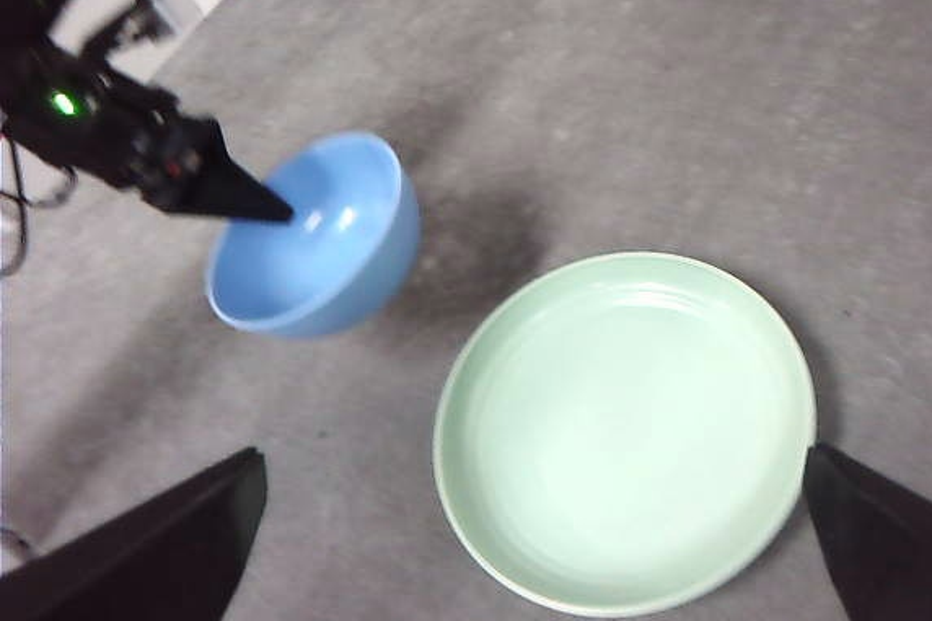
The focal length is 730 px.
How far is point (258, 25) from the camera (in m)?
0.780
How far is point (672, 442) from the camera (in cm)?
38.6
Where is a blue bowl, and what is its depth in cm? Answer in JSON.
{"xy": [305, 277], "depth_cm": 47.4}
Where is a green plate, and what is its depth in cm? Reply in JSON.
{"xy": [624, 429], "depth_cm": 39.8}
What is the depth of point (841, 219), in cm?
42.6
